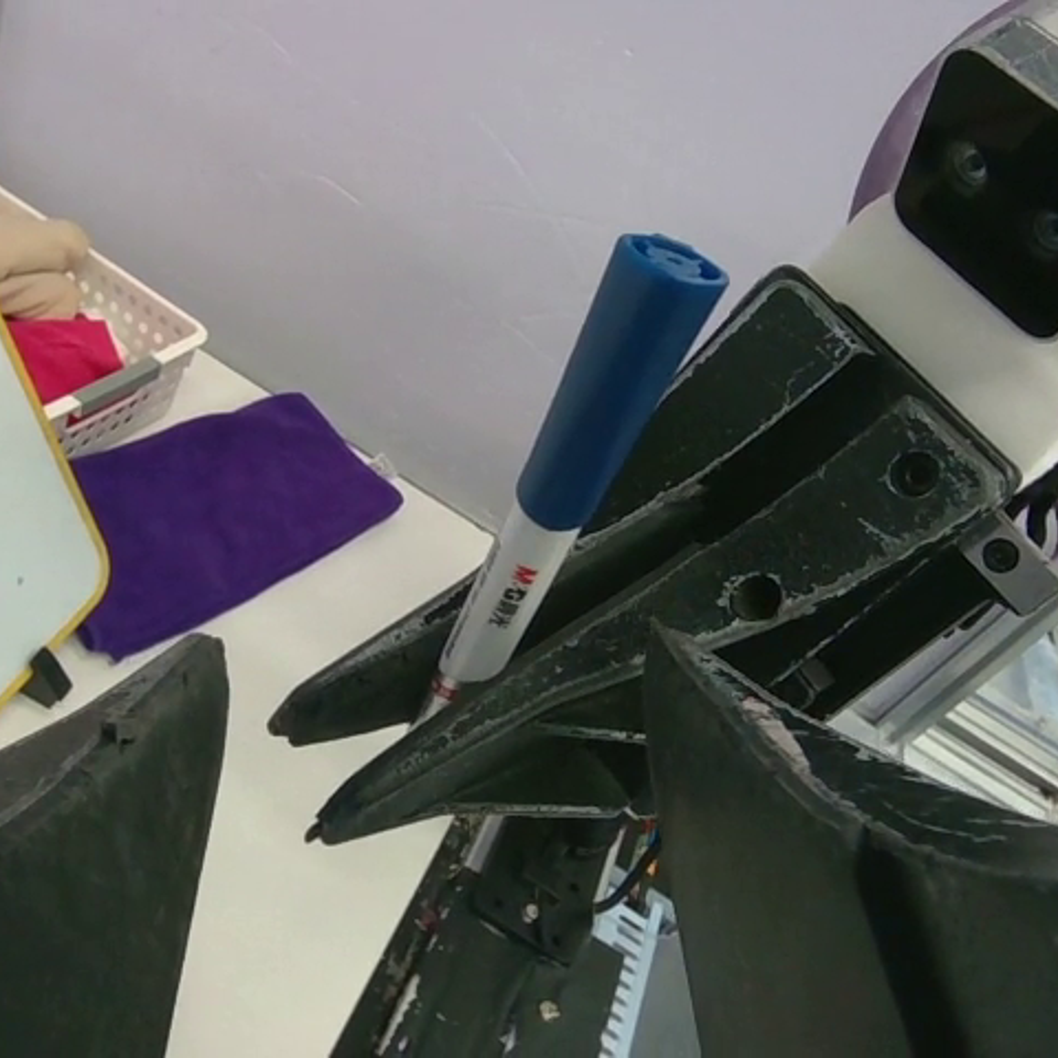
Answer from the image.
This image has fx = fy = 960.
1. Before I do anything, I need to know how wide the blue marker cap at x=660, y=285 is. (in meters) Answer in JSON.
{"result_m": 0.011}
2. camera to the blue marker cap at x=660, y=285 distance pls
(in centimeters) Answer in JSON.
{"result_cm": 9.4}
